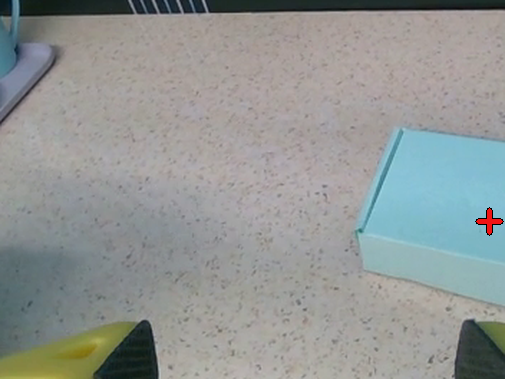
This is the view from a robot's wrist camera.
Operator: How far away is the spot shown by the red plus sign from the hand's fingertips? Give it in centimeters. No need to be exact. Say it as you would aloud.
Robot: Twenty-nine centimetres.
